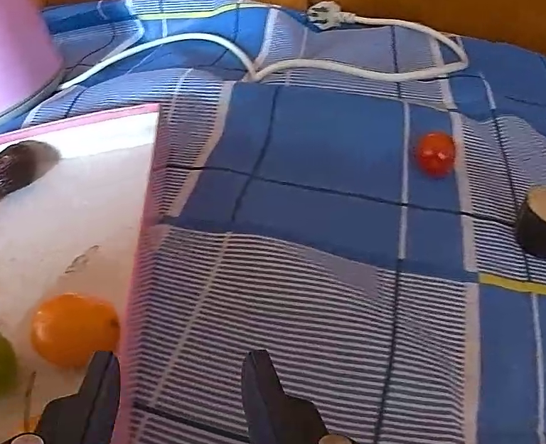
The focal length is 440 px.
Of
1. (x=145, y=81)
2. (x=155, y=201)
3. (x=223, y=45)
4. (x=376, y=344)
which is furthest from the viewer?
(x=223, y=45)

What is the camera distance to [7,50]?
319mm

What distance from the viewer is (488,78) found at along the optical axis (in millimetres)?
341

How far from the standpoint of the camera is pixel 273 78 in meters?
0.321

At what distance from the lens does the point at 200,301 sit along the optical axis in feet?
0.676

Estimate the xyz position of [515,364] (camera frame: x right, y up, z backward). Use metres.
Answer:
(0.117, -0.063, -0.175)

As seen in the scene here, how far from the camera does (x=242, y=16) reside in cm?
42.6

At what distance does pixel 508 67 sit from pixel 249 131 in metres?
0.269

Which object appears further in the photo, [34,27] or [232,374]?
[34,27]

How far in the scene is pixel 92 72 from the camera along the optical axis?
38.6cm

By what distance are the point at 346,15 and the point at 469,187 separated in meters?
0.249

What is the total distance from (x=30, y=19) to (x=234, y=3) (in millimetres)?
214

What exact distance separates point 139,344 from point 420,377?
12.6cm

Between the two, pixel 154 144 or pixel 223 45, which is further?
pixel 223 45

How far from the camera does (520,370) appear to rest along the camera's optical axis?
0.566ft

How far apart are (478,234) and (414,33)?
0.235m

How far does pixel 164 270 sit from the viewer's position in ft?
0.719

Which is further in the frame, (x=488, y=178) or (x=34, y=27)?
(x=34, y=27)

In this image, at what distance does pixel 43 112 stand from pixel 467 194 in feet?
1.096

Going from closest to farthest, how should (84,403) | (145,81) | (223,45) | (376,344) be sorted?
1. (84,403)
2. (376,344)
3. (145,81)
4. (223,45)

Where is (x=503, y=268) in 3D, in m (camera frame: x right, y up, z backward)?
(0.128, -0.023, -0.216)

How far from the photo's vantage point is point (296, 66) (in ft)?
1.010

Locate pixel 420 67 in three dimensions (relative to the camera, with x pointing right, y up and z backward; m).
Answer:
(0.133, 0.133, -0.351)
